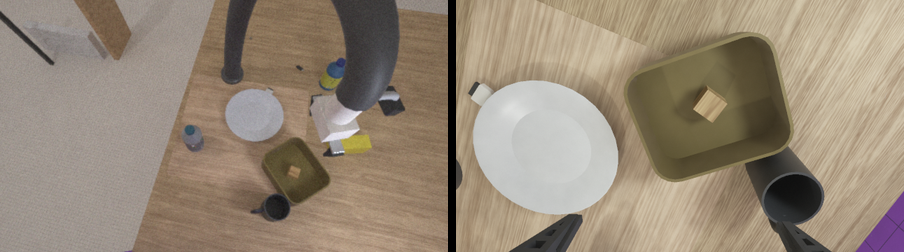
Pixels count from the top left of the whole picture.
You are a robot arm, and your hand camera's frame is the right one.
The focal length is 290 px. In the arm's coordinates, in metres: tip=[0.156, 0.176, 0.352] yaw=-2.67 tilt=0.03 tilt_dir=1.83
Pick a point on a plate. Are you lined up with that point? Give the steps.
Plate: at (545, 147)
Going straight down, the gripper lands at: (684, 97)
Offset right in the picture ~ -0.205 m
Offset up in the picture ~ -0.084 m
Picture right, in the arm's axes = (cos(yaw), sin(yaw)) = (cos(-2.67), sin(-2.67)) = (-0.891, -0.454)
Picture up, in the arm's axes = (-sin(yaw), cos(yaw)) = (0.454, -0.891)
Move = offset right * picture right + offset up * picture up = -0.205 * (-0.891, -0.454) + (-0.084) * (0.454, -0.891) = (0.145, 0.168) m
Goal = tip + move = (0.156, 0.176) + (0.145, 0.168) = (0.301, 0.344) m
Distance to move = sqrt(0.145**2 + 0.168**2) = 0.222 m
Lined up (within 0.02 m)? 0.222 >= 0.02, so no
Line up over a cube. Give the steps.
Cube: at (709, 103)
Going straight down, the gripper lands at: (684, 97)
Offset right in the picture ~ 0.033 m
Offset up in the picture ~ 0.000 m
Picture right, in the arm's axes = (cos(yaw), sin(yaw)) = (cos(-2.67), sin(-2.67)) = (-0.891, -0.454)
Picture up, in the arm's axes = (-sin(yaw), cos(yaw)) = (0.454, -0.891)
Move = offset right * picture right + offset up * picture up = 0.033 * (-0.891, -0.454) + 0.000 * (0.454, -0.891) = (-0.029, -0.015) m
Goal = tip + move = (0.156, 0.176) + (-0.029, -0.015) = (0.127, 0.161) m
Distance to move = sqrt((-0.029)**2 + (-0.015)**2) = 0.033 m
Lined up before moving (within 0.02 m)? 0.033 >= 0.02, so no
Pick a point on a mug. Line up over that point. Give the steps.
Mug: at (786, 191)
Going straight down, the gripper lands at: (684, 97)
Offset right in the picture ~ 0.150 m
Offset up in the picture ~ -0.124 m
Picture right, in the arm's axes = (cos(yaw), sin(yaw)) = (cos(-2.67), sin(-2.67)) = (-0.891, -0.454)
Picture up, in the arm's axes = (-sin(yaw), cos(yaw)) = (0.454, -0.891)
Move = offset right * picture right + offset up * picture up = 0.150 * (-0.891, -0.454) + (-0.124) * (0.454, -0.891) = (-0.190, 0.042) m
Goal = tip + move = (0.156, 0.176) + (-0.190, 0.042) = (-0.034, 0.218) m
Distance to move = sqrt((-0.190)**2 + 0.042**2) = 0.195 m
Lined up before moving (within 0.02 m)? 0.195 >= 0.02, so no
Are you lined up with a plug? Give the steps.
Plug: at (480, 93)
Going straight down, the gripper lands at: (684, 97)
Offset right in the picture ~ -0.284 m
Offset up in the picture ~ -0.004 m
Picture right, in the arm's axes = (cos(yaw), sin(yaw)) = (cos(-2.67), sin(-2.67)) = (-0.891, -0.454)
Picture up, in the arm's axes = (-sin(yaw), cos(yaw)) = (0.454, -0.891)
Move = offset right * picture right + offset up * picture up = -0.284 * (-0.891, -0.454) + (-0.004) * (0.454, -0.891) = (0.251, 0.133) m
Goal = tip + move = (0.156, 0.176) + (0.251, 0.133) = (0.407, 0.309) m
Distance to move = sqrt(0.251**2 + 0.133**2) = 0.284 m
Lined up (within 0.02 m)? 0.284 >= 0.02, so no
